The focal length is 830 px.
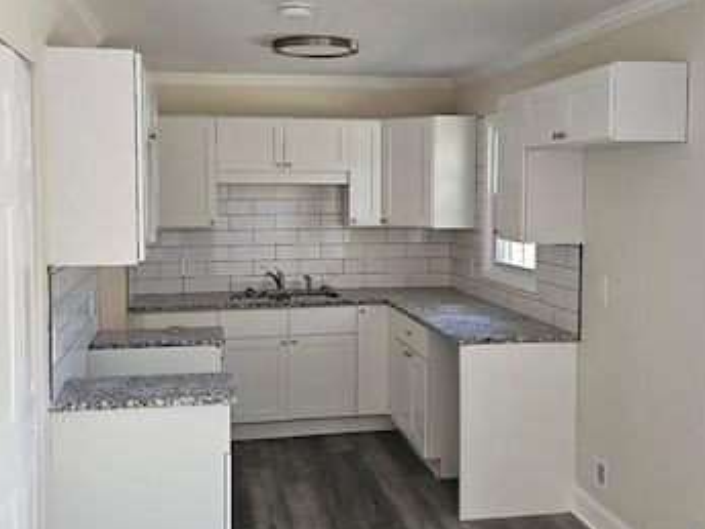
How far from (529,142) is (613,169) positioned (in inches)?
16.0

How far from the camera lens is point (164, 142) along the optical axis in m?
5.09

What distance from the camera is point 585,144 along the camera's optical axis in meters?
3.39

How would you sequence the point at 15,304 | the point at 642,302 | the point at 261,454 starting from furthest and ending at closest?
the point at 261,454 > the point at 642,302 > the point at 15,304

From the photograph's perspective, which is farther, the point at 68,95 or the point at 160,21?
the point at 160,21

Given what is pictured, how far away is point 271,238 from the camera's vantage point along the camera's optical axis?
18.5ft

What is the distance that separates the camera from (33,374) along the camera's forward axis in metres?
2.54

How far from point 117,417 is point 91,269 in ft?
4.35

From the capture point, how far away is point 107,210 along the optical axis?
2.80m

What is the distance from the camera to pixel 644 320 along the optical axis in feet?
11.2

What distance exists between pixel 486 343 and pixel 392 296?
4.93ft

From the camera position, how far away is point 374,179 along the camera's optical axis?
545 cm

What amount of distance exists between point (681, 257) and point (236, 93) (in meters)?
3.27

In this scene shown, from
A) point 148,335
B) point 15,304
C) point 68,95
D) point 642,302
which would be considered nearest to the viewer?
point 15,304

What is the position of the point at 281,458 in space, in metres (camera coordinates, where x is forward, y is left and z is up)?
(4.97, 0.42, -1.14)

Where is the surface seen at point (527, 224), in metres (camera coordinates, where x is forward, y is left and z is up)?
(3.90, -0.83, 0.19)

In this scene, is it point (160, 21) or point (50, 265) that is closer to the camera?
point (50, 265)

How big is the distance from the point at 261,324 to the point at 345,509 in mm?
1373

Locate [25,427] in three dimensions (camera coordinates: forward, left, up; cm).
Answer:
(241, 94, -47)

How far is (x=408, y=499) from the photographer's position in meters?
4.34

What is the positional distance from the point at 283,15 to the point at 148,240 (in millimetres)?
1178

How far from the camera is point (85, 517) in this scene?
2.89 meters
